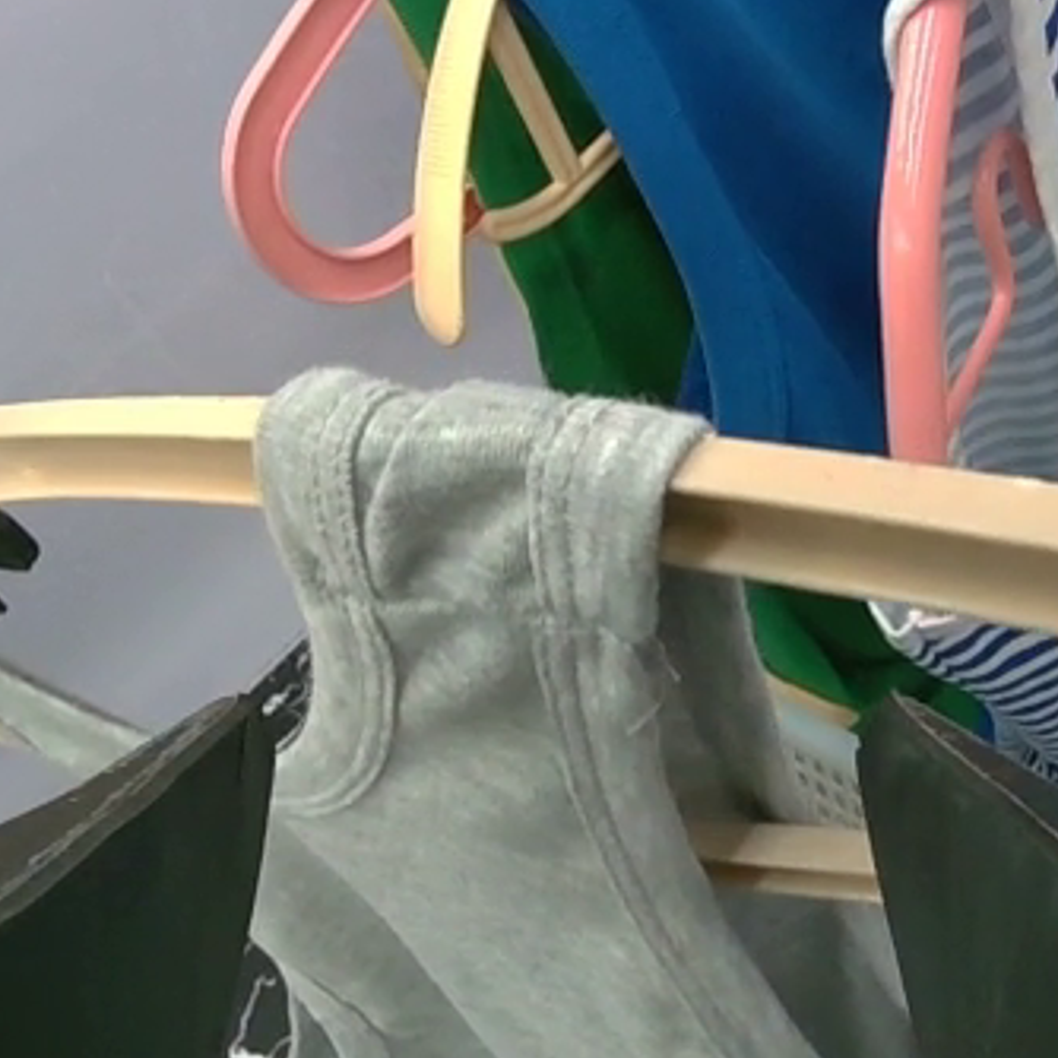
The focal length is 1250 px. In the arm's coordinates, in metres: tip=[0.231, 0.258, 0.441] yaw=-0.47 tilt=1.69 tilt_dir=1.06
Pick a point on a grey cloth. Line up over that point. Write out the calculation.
Grey cloth: at (486, 723)
Spot straight below the gripper: (551, 726)
Error right in the image ≈ -0.012 m
Error up in the image ≈ 0.008 m
Image right, in the arm's axes = (cos(yaw), sin(yaw)) = (cos(-0.47), sin(-0.47)) = (0.892, -0.453)
Image up, in the arm's axes = (-sin(yaw), cos(yaw)) = (0.453, 0.892)
Move = error right × image right + error up × image up = -0.012 × (0.892, -0.453) + 0.008 × (0.453, 0.892) = (-0.007, 0.013) m
Target = tip + move = (0.231, 0.258) + (-0.007, 0.013) = (0.224, 0.271) m
Distance to move = √((-0.007)² + 0.013²) = 0.015 m
Already lined up (within 0.02 m)? 0.015 < 0.02, so yes
